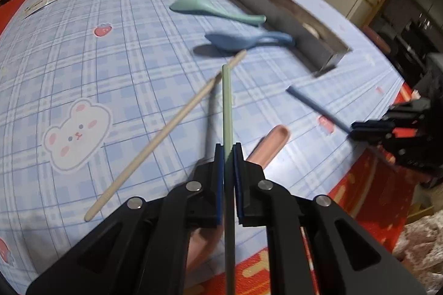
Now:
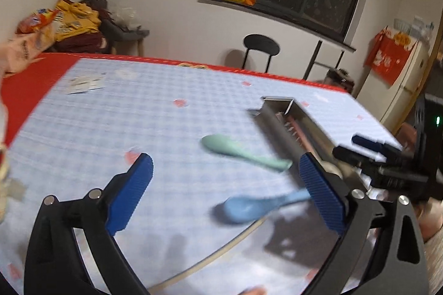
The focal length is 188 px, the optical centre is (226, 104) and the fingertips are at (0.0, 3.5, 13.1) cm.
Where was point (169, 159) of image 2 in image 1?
[140, 22]
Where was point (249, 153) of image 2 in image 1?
[222, 11]
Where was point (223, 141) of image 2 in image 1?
[194, 0]
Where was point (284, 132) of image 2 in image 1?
out of view
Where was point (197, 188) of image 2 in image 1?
[176, 39]
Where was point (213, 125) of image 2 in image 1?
out of view
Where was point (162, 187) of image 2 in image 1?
[137, 44]
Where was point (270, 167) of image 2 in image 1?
[245, 23]
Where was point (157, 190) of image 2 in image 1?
[133, 47]
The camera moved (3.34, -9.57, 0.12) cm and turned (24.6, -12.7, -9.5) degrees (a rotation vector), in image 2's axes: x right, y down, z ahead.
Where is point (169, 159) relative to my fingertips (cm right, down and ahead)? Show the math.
In image 1: (140, 22)
Lens distortion: too large to triangulate
Estimated depth ≈ 25.2 cm
Right of the camera ≈ -8.2 cm
Down from the camera ≈ 7.8 cm
From the fingertips = (right, down, depth) - fingertips = (-8.2, 7.8, 25.2) - (0.0, 3.5, 13.1) = (-8.2, 4.3, 12.1) cm
Between the fingers? no
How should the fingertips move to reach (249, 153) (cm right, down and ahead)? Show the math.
In image 1: (222, 11)
Lens distortion: too large to triangulate
Estimated depth ≈ 29.2 cm
Right of the camera ≈ 3.7 cm
Down from the camera ≈ 7.9 cm
From the fingertips = (right, down, depth) - fingertips = (3.7, 7.9, 29.2) - (0.0, 3.5, 13.1) = (3.7, 4.4, 16.1) cm
Between the fingers? no
